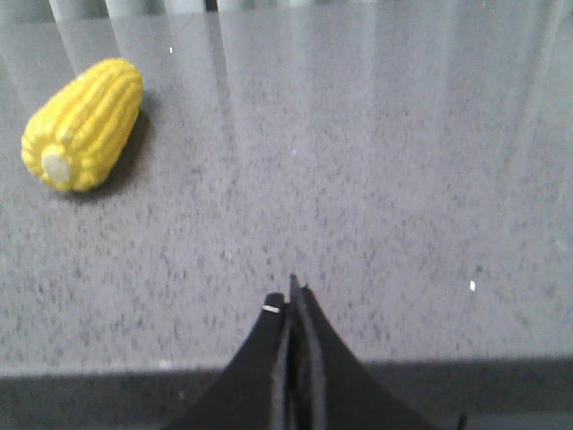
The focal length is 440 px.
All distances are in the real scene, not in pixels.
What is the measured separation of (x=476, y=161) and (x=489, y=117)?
2.76 inches

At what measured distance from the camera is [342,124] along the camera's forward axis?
33.3 cm

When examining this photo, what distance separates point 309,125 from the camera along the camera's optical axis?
1.099 ft

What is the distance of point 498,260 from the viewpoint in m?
0.20

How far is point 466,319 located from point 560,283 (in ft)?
0.16

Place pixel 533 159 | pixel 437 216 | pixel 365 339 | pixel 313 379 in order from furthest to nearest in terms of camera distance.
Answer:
pixel 533 159, pixel 437 216, pixel 365 339, pixel 313 379

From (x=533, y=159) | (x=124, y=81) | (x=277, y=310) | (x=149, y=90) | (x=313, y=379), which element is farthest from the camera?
(x=149, y=90)

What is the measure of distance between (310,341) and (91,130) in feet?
0.72

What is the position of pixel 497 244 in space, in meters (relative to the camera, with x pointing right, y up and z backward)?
(0.102, -0.019, -0.213)

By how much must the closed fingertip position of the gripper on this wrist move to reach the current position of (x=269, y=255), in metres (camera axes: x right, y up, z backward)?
(-0.010, 0.007, -0.100)

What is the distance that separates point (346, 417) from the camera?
63 mm

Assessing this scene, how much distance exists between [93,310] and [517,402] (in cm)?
17.8

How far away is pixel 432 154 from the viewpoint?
0.29m

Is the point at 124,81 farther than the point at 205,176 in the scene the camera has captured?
Yes

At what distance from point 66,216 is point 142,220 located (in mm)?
47

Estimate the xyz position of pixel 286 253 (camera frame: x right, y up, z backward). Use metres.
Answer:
(0.002, -0.024, -0.217)

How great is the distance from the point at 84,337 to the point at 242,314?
6.5 cm

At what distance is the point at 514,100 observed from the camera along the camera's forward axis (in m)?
0.35

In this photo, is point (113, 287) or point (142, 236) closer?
point (113, 287)

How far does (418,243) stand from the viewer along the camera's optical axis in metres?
0.22

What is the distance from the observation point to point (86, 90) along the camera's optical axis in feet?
0.95

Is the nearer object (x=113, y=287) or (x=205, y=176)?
(x=113, y=287)

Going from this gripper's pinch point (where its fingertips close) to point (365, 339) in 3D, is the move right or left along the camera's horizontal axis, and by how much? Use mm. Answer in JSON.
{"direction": "right", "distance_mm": 29}

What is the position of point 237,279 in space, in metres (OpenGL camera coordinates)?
(-0.021, -0.035, -0.204)

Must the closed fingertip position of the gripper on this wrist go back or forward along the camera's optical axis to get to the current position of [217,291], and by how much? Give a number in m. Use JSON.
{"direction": "forward", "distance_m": 0.083}

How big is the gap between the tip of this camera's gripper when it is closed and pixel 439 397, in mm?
91

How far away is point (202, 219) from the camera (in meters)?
0.24
